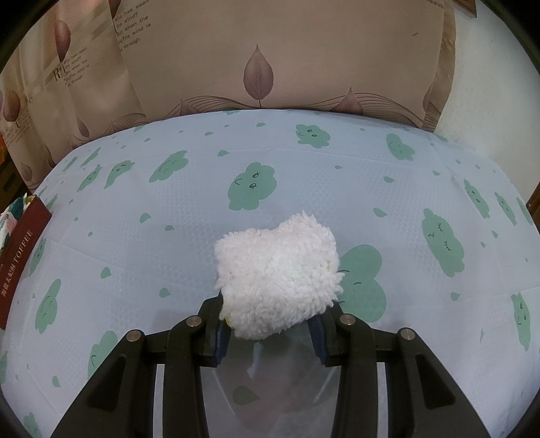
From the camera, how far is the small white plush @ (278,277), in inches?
approximately 3.1 inches

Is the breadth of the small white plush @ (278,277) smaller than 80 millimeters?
yes

